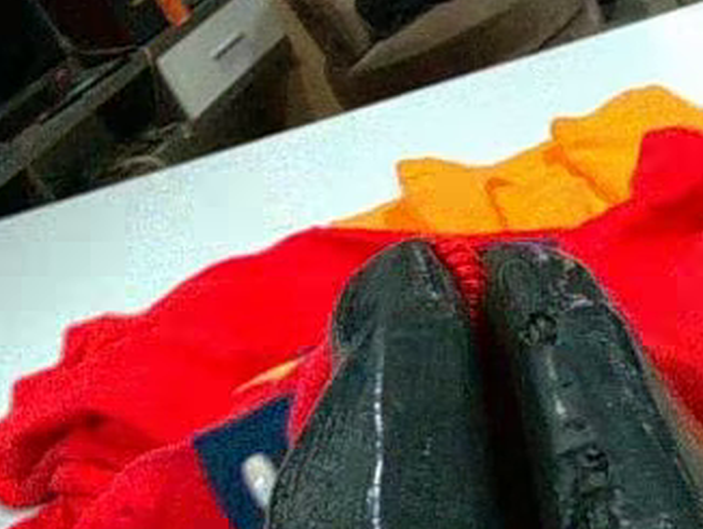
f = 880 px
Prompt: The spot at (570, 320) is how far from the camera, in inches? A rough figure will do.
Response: 3 in

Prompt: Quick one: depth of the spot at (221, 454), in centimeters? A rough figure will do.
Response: 26 cm

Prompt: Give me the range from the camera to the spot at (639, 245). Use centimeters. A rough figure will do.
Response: 36 cm

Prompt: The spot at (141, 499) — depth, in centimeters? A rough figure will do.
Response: 30 cm

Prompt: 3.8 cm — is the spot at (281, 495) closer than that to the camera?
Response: no

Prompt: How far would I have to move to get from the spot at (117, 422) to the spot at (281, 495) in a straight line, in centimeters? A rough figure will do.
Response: 42 cm

